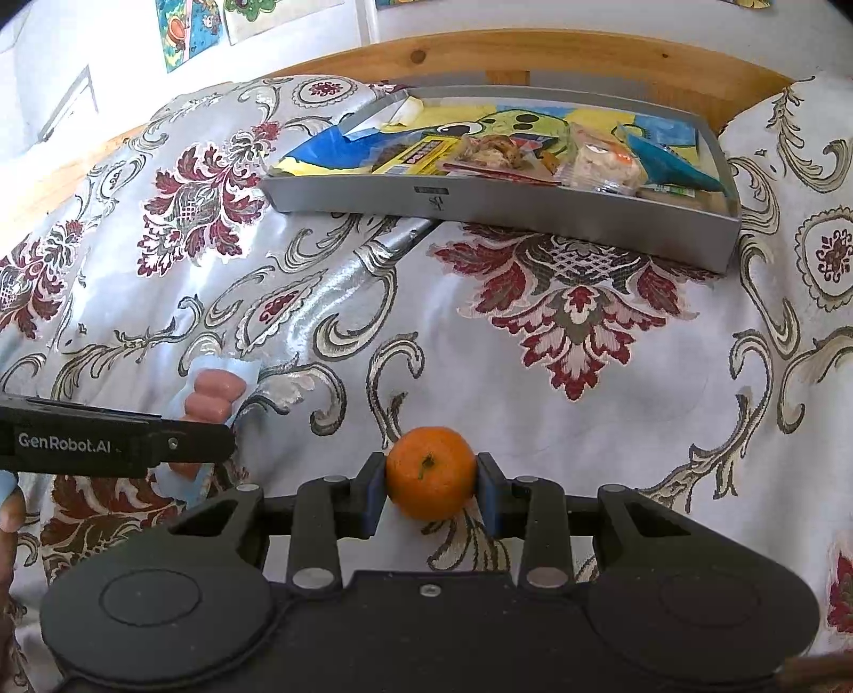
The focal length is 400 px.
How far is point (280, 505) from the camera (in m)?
0.085
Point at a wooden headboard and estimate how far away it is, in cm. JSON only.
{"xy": [712, 85], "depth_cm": 25.7}
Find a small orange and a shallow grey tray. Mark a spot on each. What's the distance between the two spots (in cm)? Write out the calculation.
Small orange: pixel (431, 467), depth: about 12.7 cm
Shallow grey tray: pixel (682, 234), depth: about 17.2 cm
Gap in the image plane: about 16.7 cm
Depth gap = 17.2 - 12.7 = 4.5 cm
Total distance = sqrt(gap in the image plane^2 + depth gap^2) = sqrt(16.7^2 + 4.5^2) = 17.3 cm
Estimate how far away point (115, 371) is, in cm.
24.0
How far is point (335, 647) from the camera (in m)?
0.041
